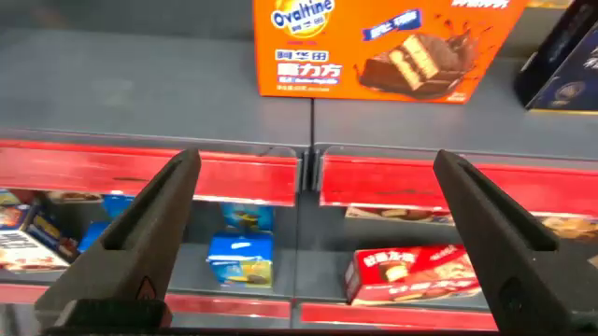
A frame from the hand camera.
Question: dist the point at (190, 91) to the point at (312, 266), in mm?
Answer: 439 mm

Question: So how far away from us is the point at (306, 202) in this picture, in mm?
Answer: 673 mm

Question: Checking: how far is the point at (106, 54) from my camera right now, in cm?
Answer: 29.3 cm

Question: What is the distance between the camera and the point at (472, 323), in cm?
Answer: 56.2 cm

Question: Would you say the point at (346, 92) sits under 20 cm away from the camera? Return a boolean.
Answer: False

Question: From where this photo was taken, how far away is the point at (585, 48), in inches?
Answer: 8.6 in

